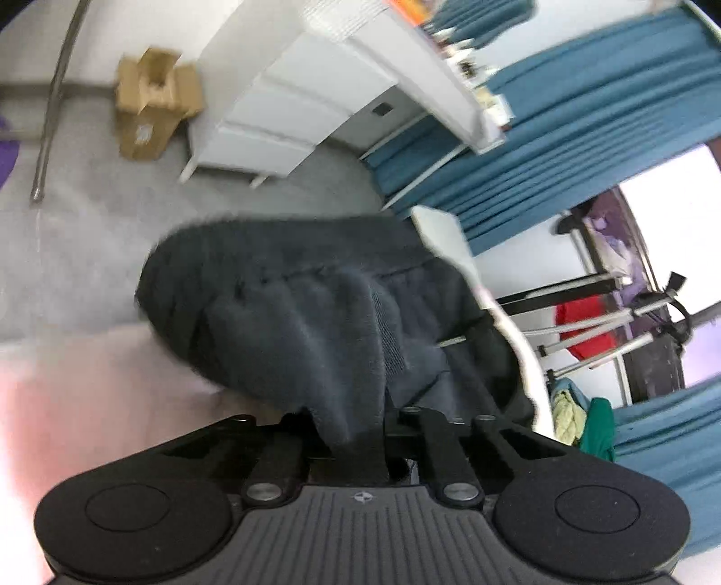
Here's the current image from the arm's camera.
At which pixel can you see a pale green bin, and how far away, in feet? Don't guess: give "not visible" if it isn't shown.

not visible

If I'm looking through this camera, how far away is the open cardboard box in feet? Digits only. Don't guess: give "not visible" if it isn't shown.

2.1

